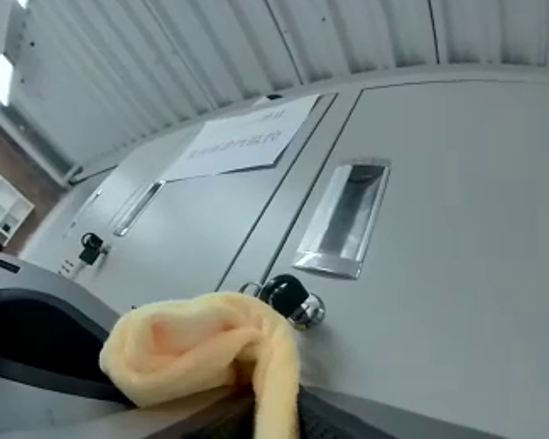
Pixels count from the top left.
### Find the distance between the surface at 71,208 and the camera. Give it in metres. Roughly is fine.
3.39

### I need to know: is the surface at 240,191 over 0.6 m from the camera? True or false?
False.

### Check whether the distance from the camera to the surface at 438,368 is below 0.05 m. True or false?
False.

### closer one? the surface at 482,250 / the surface at 88,93
surface at 482,250

